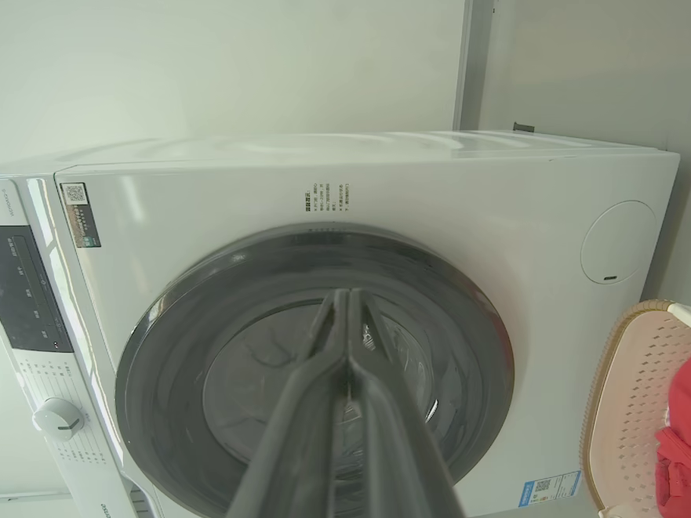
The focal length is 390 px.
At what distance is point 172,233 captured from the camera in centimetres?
39.5

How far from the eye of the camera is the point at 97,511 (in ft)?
1.885

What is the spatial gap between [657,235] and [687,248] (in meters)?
0.040

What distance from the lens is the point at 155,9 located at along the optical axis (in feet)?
2.666

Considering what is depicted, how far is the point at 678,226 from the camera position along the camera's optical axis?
17.97 inches

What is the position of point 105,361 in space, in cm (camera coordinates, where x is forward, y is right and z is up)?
(44.5, -27.5, -11.8)

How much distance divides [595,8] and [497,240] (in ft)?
1.477

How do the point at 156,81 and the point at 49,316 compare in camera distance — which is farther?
the point at 156,81

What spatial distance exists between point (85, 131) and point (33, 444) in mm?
946

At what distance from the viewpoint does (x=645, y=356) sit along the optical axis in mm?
396

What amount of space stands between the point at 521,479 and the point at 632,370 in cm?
29.6

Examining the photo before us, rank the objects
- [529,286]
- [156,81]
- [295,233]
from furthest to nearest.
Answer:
[156,81] > [529,286] > [295,233]

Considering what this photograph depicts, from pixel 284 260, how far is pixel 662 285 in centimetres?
49.0

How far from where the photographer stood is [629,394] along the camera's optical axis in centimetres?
41.8

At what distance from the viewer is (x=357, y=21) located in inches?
33.64

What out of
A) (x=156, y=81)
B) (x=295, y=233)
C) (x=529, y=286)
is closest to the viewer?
(x=295, y=233)

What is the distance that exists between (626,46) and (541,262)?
35.3cm

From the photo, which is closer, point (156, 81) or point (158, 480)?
point (158, 480)

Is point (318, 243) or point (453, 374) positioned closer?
point (318, 243)

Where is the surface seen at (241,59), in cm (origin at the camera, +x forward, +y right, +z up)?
(85.9, -21.9, 42.3)

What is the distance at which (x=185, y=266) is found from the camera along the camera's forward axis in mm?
407

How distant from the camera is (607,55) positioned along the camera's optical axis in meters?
0.569

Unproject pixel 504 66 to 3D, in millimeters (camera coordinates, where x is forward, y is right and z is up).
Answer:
(883, 361, 437)
